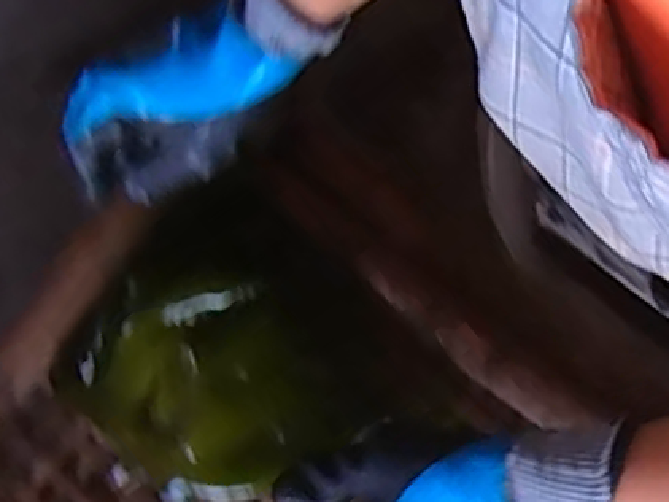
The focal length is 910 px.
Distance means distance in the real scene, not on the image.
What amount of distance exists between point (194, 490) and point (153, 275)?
0.426ft

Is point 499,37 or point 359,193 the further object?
point 359,193

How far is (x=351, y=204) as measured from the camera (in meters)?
0.599

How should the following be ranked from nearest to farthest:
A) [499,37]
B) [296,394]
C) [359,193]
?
1. [499,37]
2. [296,394]
3. [359,193]

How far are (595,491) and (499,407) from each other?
182 millimetres

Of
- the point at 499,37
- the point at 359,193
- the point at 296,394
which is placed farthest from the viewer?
the point at 359,193

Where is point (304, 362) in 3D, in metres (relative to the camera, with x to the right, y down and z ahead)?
(-0.017, 0.066, 0.531)

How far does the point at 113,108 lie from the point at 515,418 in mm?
284

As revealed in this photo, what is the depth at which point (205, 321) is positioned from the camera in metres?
0.531

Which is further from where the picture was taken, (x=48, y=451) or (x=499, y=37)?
(x=48, y=451)

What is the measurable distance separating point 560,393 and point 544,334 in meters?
0.046

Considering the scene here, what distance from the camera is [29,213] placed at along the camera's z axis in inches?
57.48

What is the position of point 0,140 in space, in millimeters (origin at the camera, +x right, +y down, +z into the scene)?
(-507, -167, 1479)

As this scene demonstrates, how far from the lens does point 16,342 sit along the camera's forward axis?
0.582 meters

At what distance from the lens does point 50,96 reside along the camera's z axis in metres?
1.496

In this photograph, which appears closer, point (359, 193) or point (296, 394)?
point (296, 394)

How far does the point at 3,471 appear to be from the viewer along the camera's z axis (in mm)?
574

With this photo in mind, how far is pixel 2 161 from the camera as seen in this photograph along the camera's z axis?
1.473 meters

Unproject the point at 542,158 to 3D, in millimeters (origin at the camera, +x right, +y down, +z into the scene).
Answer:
(75, -33, 320)

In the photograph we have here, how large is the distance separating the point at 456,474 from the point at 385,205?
10.07 inches

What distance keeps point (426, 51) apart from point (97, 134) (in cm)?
70.7

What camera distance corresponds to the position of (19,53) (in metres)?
1.498

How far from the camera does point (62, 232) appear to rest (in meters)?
1.462
